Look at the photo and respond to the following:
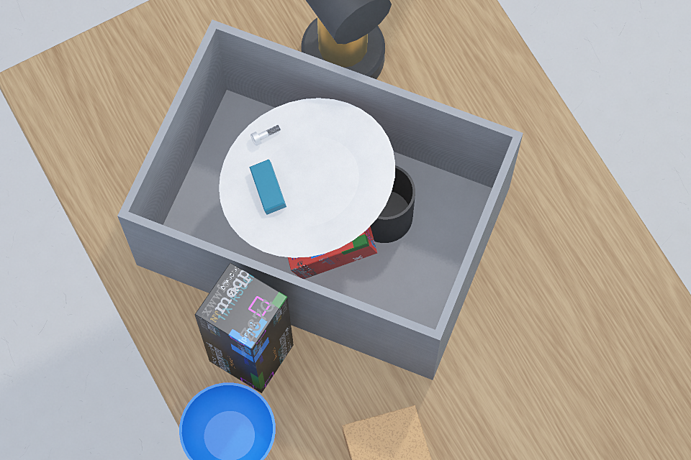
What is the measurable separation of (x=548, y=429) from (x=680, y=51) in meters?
1.297

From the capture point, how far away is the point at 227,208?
72.37 inches

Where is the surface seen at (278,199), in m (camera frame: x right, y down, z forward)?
(-0.076, -0.034, 1.825)

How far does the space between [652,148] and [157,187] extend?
1.301 meters

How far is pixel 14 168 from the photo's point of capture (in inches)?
114.50

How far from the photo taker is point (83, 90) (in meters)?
2.024

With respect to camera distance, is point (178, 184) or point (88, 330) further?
point (88, 330)

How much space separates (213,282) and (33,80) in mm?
373

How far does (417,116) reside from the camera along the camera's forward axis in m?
1.865

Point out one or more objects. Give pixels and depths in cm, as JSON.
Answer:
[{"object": "bolt", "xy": [263, 134], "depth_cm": 186.5}, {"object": "plate", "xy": [313, 177], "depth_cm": 184.6}]

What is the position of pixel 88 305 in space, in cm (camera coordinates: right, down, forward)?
(-44.7, 13.1, 282.1)

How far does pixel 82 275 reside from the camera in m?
2.839

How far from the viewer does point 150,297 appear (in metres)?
1.931

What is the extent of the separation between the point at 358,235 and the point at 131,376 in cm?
109.0

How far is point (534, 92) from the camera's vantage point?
2020 millimetres

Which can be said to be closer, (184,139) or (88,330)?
(184,139)

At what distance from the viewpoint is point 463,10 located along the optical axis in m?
2.059

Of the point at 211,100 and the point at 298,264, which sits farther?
the point at 211,100
